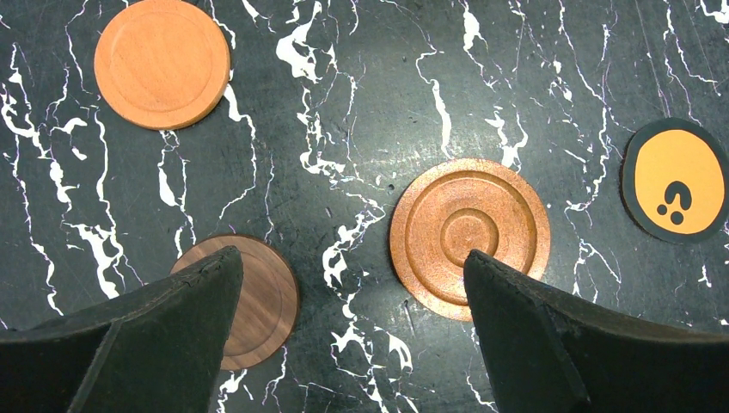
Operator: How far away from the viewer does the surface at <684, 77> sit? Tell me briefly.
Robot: 0.270 m, roughly.
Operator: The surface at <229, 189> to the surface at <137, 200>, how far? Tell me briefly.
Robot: Close to 0.063 m.
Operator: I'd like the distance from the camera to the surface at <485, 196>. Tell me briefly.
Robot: Depth: 0.253 m.
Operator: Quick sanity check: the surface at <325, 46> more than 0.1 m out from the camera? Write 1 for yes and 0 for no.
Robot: 1
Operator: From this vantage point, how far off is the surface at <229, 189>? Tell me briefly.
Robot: Maybe 0.255 m.
